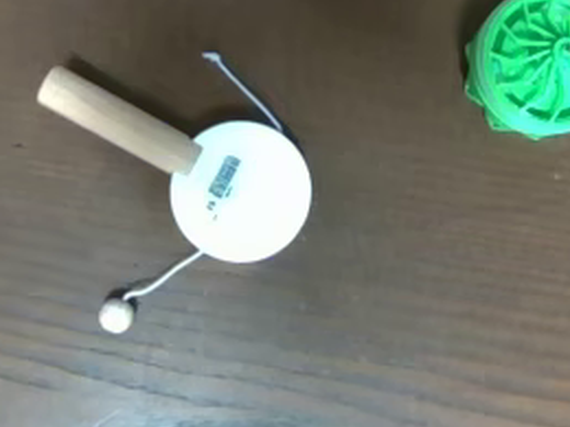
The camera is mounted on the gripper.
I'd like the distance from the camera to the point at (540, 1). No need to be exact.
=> 25 centimeters
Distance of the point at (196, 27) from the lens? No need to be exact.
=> 26 centimeters
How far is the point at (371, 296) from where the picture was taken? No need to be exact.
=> 27 centimeters
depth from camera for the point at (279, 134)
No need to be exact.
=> 26 centimeters
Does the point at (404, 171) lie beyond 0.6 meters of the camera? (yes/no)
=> No
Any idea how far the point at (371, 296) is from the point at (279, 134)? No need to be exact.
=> 7 centimeters
